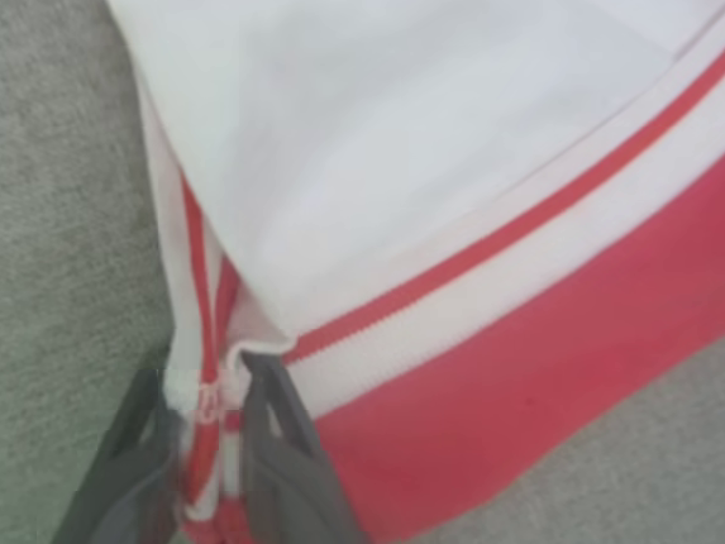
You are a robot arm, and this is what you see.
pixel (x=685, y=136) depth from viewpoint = 13.5 cm
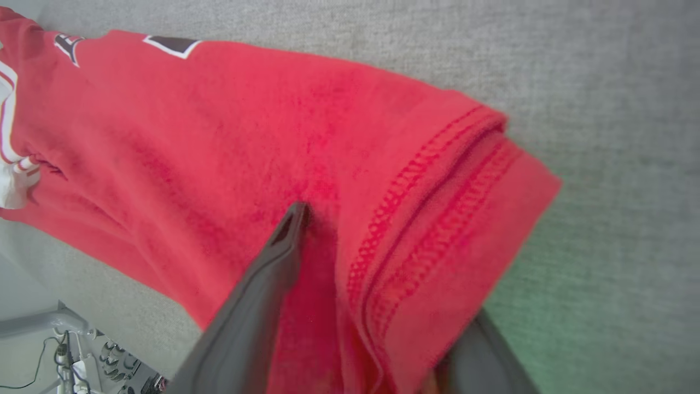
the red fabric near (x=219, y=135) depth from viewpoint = 11.8 cm
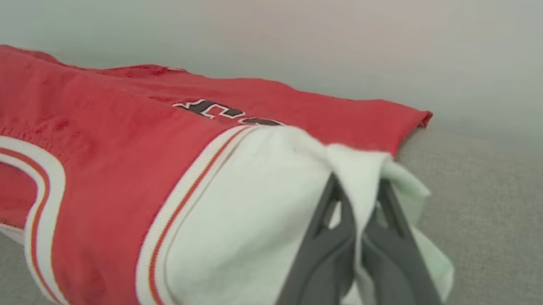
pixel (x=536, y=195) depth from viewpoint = 26.8 cm
